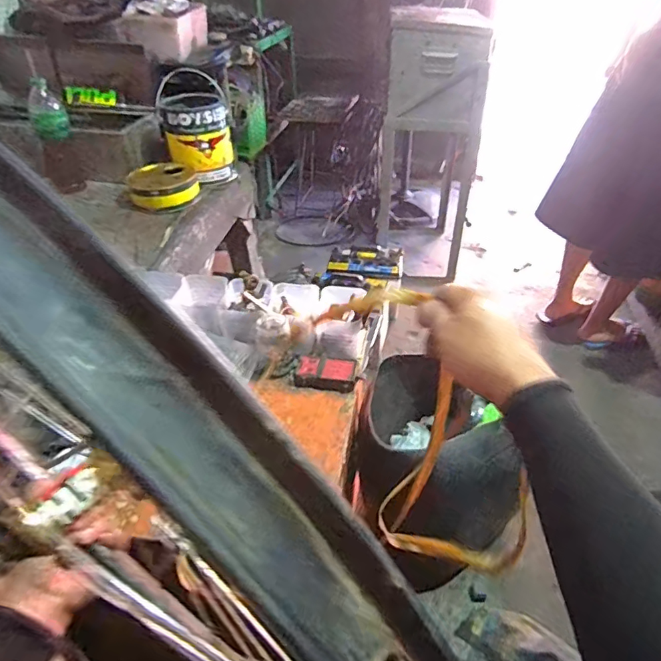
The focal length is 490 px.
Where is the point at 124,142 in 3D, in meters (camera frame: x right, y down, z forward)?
(-0.532, -0.495, 1.315)

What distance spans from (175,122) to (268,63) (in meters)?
0.925

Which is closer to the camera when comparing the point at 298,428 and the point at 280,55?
the point at 298,428

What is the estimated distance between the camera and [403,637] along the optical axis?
0.142 metres

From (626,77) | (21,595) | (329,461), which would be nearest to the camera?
(21,595)

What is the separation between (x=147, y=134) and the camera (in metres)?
1.371

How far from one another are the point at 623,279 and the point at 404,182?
1203 millimetres

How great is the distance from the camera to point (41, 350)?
11.1 cm

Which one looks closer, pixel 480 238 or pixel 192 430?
pixel 192 430

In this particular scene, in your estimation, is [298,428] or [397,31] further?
[397,31]

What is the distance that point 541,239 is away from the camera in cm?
218.3

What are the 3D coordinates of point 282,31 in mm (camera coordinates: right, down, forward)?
(-213, -1365, 2178)

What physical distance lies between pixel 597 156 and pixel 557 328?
0.620 m

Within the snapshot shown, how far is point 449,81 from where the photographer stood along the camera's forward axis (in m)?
1.464

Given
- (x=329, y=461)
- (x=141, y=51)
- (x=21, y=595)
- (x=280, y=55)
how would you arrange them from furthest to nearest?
(x=280, y=55) > (x=141, y=51) > (x=329, y=461) > (x=21, y=595)

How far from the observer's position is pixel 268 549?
0.122 meters

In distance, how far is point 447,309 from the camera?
43.3cm

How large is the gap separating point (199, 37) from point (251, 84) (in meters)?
0.450

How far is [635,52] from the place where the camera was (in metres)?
1.123

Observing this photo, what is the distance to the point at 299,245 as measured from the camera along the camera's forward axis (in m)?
2.275

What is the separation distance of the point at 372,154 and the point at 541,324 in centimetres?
91.4

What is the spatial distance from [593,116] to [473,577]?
1244 millimetres

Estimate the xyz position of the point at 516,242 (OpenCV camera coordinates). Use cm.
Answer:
(85.2, -40.6, 215.3)
